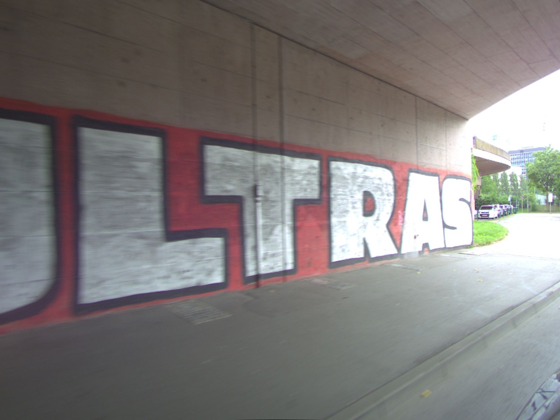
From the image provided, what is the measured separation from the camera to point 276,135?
645cm

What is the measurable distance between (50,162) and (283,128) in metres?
3.85

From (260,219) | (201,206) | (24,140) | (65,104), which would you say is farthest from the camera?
(260,219)

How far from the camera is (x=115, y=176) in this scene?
460cm

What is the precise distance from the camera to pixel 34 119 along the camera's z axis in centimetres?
401

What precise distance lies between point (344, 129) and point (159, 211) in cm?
456

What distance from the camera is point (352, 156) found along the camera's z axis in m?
7.82

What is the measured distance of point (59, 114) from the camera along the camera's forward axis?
419cm

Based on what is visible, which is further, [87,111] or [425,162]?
[425,162]

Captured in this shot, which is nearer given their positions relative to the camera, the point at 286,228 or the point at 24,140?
the point at 24,140

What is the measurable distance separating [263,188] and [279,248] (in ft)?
3.67

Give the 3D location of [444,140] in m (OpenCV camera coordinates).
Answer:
(5.23, -2.11, 11.00)

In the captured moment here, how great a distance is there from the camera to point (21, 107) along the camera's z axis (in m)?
3.93

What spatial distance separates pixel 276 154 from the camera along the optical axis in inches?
254

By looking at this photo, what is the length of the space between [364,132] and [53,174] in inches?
252

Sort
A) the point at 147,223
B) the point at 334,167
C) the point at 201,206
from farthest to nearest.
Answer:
the point at 334,167, the point at 201,206, the point at 147,223

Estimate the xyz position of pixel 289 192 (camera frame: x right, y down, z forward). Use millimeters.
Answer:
(192, -317, 6653)

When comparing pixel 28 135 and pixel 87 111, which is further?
pixel 87 111

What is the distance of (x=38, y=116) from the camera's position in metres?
4.03

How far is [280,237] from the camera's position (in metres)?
6.49

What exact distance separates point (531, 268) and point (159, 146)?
8084 mm

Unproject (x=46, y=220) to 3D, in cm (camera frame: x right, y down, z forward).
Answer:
(-276, 12, 411)

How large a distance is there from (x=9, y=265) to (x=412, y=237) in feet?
28.7
